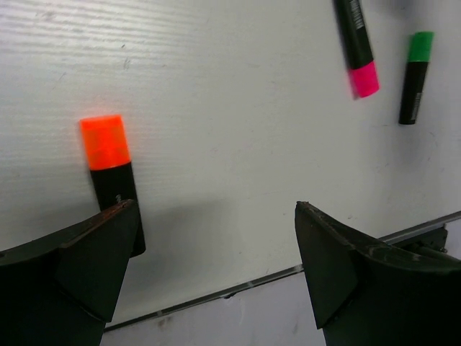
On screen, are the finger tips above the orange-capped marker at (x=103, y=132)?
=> No.
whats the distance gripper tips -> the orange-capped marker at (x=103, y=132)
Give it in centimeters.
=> Distance from the claw tips to the orange-capped marker at (x=103, y=132) is estimated at 9.0 centimetres.
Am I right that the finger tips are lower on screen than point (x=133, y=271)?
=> No.
